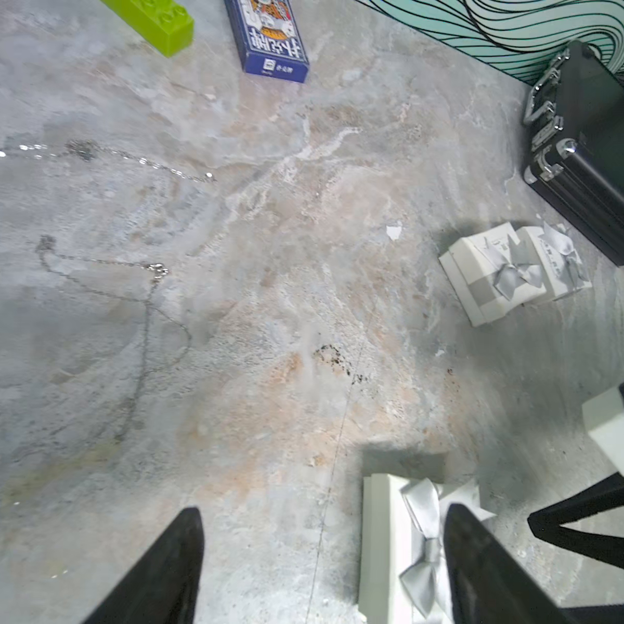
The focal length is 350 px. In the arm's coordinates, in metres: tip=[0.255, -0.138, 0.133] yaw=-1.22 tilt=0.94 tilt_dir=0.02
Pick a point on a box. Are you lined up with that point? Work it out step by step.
Box: pixel (265, 31)
Spot straight below the gripper: (233, 495)
Offset right in the image: about -0.011 m (measured in the arm's xy plane; from this camera angle, the point appears right of the landing spot)
Offset up in the image: about 0.352 m
Image right, in the arm's axes = (cos(yaw), sin(yaw)) = (cos(-1.22), sin(-1.22)) = (0.344, -0.939)
Image up, in the arm's axes = (-sin(yaw), cos(yaw)) = (0.939, 0.344)
Move = offset right * image right + offset up * image up = -0.011 * (0.344, -0.939) + 0.352 * (0.939, 0.344) = (0.327, 0.131) m
Target = tip + move = (0.255, -0.138) + (0.327, 0.131) = (0.582, -0.007) m
Distance to move = sqrt(0.327^2 + 0.131^2) = 0.352 m
Lined up (within 0.02 m)? 0.352 >= 0.02, so no
